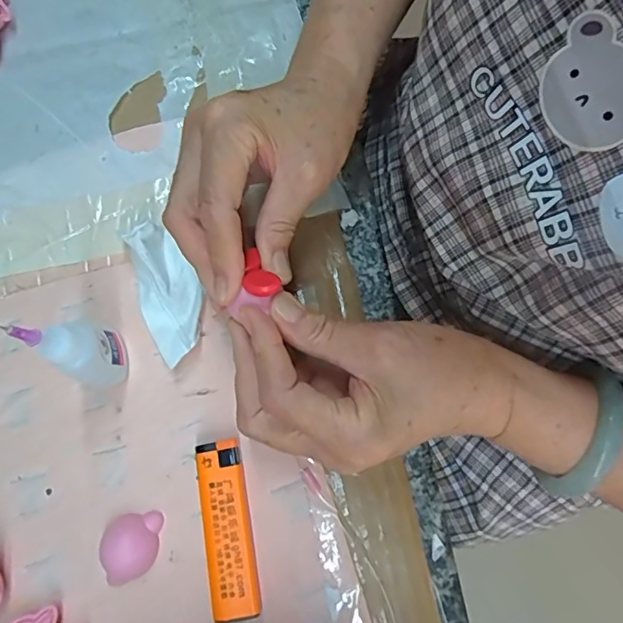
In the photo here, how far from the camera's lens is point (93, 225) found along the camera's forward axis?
303 millimetres

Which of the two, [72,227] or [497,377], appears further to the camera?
[72,227]

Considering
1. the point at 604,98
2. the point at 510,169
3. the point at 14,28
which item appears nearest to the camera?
the point at 604,98

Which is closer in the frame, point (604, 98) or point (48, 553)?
point (604, 98)

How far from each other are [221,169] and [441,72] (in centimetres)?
11.9

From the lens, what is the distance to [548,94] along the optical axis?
0.664ft

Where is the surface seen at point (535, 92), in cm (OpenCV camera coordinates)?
(9.3, -9.2, 20.7)

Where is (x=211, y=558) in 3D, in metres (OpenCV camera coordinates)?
(-0.049, 0.119, 0.257)

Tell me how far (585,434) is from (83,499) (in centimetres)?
25.2

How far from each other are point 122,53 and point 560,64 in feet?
0.93

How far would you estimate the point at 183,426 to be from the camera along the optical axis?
0.921 feet

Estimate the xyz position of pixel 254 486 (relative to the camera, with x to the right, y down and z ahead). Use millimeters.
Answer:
(-30, 90, 274)

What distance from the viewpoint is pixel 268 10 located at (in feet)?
1.11

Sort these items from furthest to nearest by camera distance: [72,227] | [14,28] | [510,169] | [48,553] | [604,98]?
[14,28], [72,227], [48,553], [510,169], [604,98]

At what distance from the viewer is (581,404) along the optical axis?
0.798 ft

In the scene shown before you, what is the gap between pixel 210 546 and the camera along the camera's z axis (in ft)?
0.85

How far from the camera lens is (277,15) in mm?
338

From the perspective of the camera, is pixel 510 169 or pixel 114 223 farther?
pixel 114 223

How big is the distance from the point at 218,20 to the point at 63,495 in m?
0.32

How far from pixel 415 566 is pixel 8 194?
321 millimetres

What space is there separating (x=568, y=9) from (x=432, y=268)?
0.16 m

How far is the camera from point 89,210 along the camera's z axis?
1.002 ft

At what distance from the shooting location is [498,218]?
0.23m
